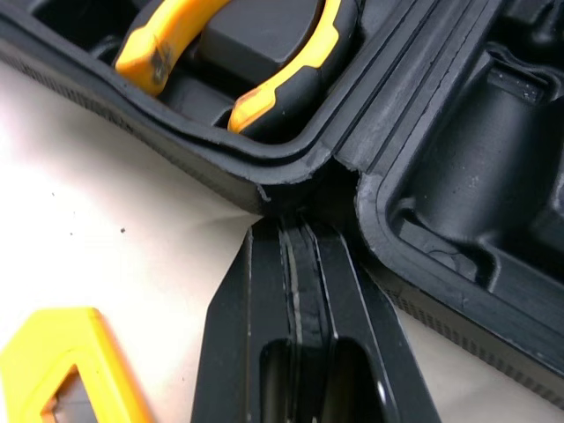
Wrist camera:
Distance of point (x=422, y=311) from camera < 4 centimetres?
Options: No | Yes
Answer: No
i need the depth for point (x=307, y=234)
Options: 7 centimetres | 12 centimetres | 4 centimetres
Answer: 7 centimetres
Is point (x=347, y=292) more than 4 centimetres from where the picture was taken?
Options: Yes | No
Answer: Yes
What depth would a depth sensor at the camera report for point (x=167, y=196)?
Options: 33 centimetres | 57 centimetres | 11 centimetres | 19 centimetres
Answer: 11 centimetres
